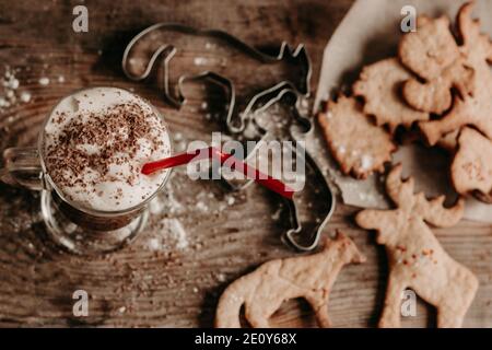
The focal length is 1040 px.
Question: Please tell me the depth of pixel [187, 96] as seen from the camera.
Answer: Close to 75.8 centimetres.

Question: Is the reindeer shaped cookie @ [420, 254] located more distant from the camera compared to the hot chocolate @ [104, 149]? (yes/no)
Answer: yes

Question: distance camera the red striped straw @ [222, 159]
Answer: Approximately 66.4 centimetres.

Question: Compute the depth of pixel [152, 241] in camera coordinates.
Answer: 74.0 centimetres or so.

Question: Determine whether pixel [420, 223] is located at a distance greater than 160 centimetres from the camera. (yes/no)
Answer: no

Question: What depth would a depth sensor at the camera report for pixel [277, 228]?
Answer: Estimated at 75.0 centimetres.

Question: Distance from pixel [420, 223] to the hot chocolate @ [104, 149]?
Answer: About 24.2 centimetres, straight-line.

